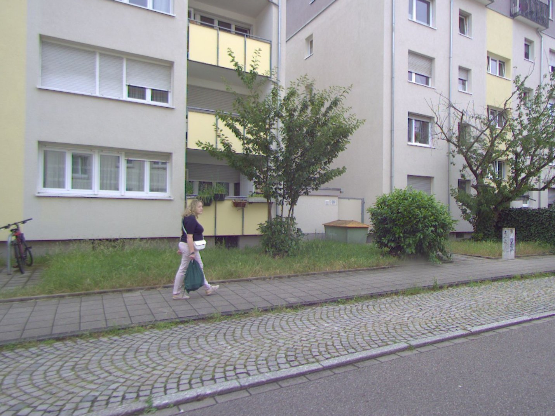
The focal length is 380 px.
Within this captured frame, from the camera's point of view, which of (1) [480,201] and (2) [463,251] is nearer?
(2) [463,251]

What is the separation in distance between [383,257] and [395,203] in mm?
1589

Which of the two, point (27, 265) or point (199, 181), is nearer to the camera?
point (27, 265)

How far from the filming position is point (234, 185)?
1568 cm

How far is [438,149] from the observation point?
17.8m

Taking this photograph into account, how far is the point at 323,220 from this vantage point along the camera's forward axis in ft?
50.1

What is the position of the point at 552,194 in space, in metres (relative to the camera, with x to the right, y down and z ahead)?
(14.88, -0.70, 19.37)

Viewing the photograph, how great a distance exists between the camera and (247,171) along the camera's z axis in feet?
34.3

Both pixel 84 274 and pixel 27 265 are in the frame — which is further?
pixel 27 265

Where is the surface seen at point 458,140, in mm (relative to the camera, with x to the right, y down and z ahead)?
(8299, -3006, 16897)

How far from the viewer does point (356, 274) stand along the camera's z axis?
28.1 feet

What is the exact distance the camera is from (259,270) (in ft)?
28.0

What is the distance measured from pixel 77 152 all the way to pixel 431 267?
10.6m

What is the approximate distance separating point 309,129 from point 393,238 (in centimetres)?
380

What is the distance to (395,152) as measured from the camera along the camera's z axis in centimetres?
1663

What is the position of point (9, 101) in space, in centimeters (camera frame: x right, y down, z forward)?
(-693, -266, 1069)

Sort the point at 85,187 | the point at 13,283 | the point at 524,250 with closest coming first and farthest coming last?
the point at 13,283
the point at 85,187
the point at 524,250

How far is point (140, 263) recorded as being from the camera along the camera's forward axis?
8451 millimetres

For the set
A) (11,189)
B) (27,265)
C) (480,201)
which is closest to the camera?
(27,265)

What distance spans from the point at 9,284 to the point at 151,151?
20.2 ft

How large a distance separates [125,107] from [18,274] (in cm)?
553

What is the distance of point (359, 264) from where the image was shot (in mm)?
9509

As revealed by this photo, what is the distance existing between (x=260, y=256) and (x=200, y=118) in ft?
18.3
